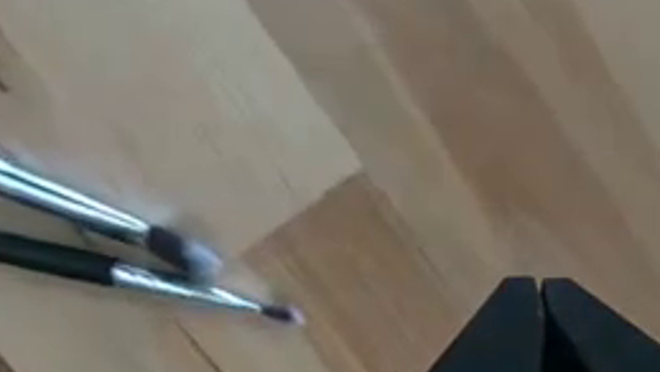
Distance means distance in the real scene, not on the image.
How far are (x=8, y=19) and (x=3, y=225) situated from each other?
43mm

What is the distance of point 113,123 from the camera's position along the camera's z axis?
17.8 centimetres

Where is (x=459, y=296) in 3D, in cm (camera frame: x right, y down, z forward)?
(2.7, 2.3, 17.0)

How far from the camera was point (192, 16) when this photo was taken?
0.171 m

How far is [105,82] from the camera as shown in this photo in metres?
0.177

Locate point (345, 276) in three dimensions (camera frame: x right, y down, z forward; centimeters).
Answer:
(0.4, 1.9, 17.4)

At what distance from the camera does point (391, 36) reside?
0.164m

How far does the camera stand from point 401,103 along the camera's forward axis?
6.51 inches

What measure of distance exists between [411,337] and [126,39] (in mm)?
84

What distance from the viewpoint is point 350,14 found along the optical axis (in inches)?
6.48

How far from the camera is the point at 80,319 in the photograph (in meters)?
0.187

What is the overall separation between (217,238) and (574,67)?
8.1cm

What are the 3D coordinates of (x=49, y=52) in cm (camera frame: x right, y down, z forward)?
(-5.6, -2.7, 17.8)

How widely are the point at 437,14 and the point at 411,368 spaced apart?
0.241 ft

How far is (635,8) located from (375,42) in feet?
0.169

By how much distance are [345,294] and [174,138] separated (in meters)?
0.047

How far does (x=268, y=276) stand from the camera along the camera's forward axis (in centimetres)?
17.7

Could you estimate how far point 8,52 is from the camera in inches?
7.09
